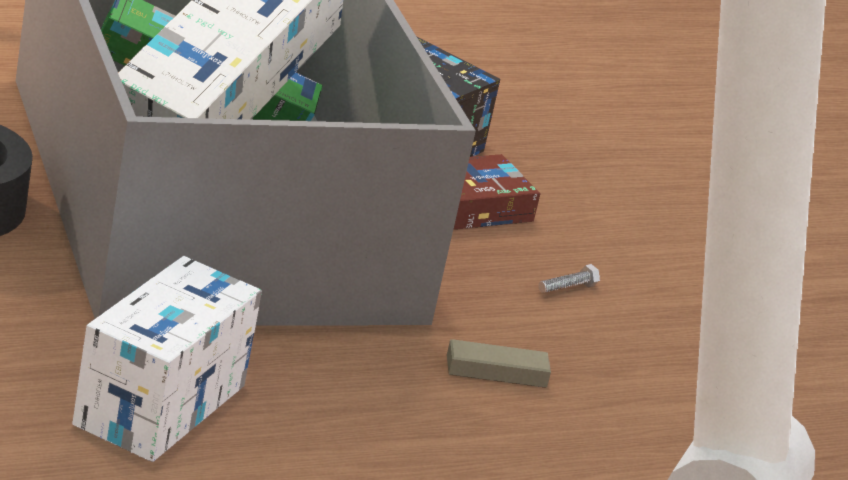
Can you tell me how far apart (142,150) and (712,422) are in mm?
482

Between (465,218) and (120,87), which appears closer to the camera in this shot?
(120,87)

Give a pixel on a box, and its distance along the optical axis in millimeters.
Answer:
(165,357), 1634 millimeters

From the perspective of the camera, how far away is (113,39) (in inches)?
79.10

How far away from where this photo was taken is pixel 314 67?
2.153 meters

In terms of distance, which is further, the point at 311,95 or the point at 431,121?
the point at 311,95

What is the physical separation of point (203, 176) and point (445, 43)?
61.8 centimetres

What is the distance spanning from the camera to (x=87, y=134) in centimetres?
184.1

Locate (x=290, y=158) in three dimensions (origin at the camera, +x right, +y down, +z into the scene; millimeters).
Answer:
(-96, -58, 1777)

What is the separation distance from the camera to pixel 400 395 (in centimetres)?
180.1

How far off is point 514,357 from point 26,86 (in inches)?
19.81

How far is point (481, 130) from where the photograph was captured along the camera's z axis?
2.138 meters

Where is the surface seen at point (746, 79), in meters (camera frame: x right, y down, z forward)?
(0.180, -0.090, 1.382)

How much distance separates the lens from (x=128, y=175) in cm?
174.5

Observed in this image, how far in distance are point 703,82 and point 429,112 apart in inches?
22.08

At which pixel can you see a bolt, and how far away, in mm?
[570, 280], 1972 mm

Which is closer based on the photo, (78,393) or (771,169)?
(771,169)

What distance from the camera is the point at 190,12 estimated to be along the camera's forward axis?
188.8 centimetres

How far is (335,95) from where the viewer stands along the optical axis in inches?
82.58
